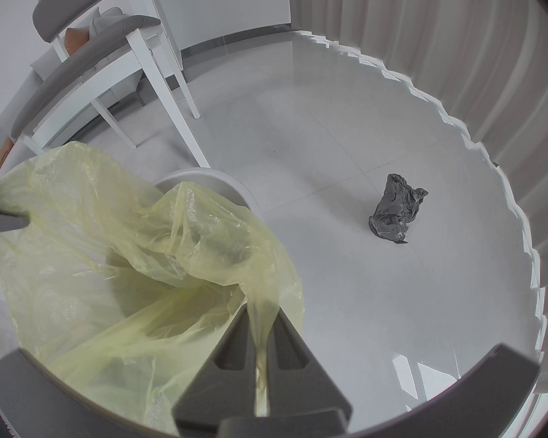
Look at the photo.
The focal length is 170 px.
more distant of the spot at (381,219) / the spot at (358,115) - the spot at (358,115)
the spot at (224,85) camera depth - 0.762 metres
distance between the spot at (381,219) and the spot at (358,115) - 0.503 metres
range to the spot at (300,129) - 0.572 metres
farther object (the spot at (114,152) | the spot at (348,254)) - the spot at (114,152)
3D distance between the spot at (348,254) and the spot at (114,152) - 1.122 metres
the spot at (289,116) distance from viewpoint - 0.606 metres
